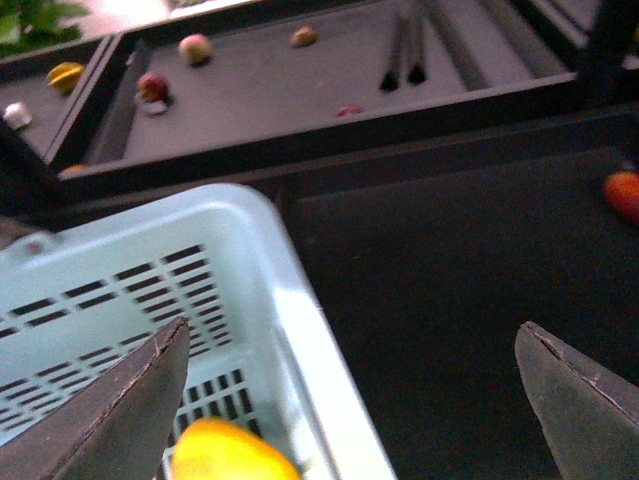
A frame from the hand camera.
Q: Could you estimate how far the surface at (48, 444) is from the camera?
A: 6.1cm
Q: What's nearer the camera in this picture, the surface at (232, 334) or the surface at (575, 76)?
A: The surface at (232, 334)
Q: Camera-wise, the surface at (166, 284) or the surface at (543, 392), which is closer?
A: The surface at (543, 392)
Q: Which one is closer up, the surface at (311, 171) or the surface at (602, 449)?
A: The surface at (602, 449)
Q: Work out how far the surface at (166, 284) is from the surface at (48, 444).
A: 20.5cm
Q: Please determine how far apart the surface at (311, 171) and the surface at (602, 449) are.
A: 67.0cm
